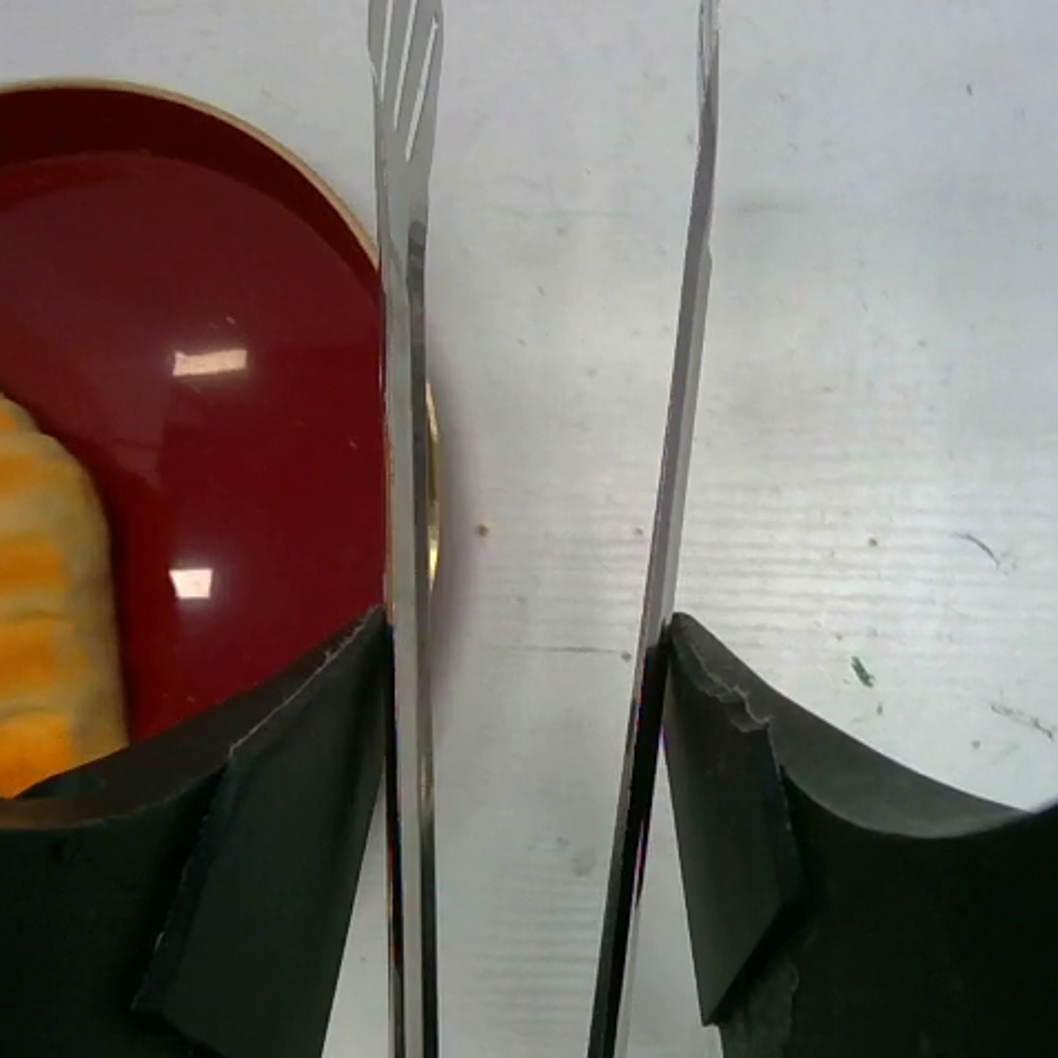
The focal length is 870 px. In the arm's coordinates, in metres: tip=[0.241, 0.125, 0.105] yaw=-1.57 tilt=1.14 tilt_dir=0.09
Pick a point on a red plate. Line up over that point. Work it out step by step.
Red plate: pixel (112, 249)
Going straight down, the gripper lands at: (608, 679)
Error right in the image ≈ -0.167 m
Error up in the image ≈ 0.144 m
Image right, in the arm's axes = (cos(yaw), sin(yaw)) = (cos(-1.57), sin(-1.57)) = (0.001, -1.000)
Image up, in the arm's axes = (-sin(yaw), cos(yaw)) = (1.000, 0.001)
Move = error right × image right + error up × image up = -0.167 × (0.001, -1.000) + 0.144 × (1.000, 0.001) = (0.144, 0.167) m
Target = tip + move = (0.241, 0.125) + (0.144, 0.167) = (0.385, 0.292) m
Distance to move = √(0.144² + 0.167²) = 0.221 m
Lined up before moving (within 0.02 m)? 0.221 ≥ 0.02, so no
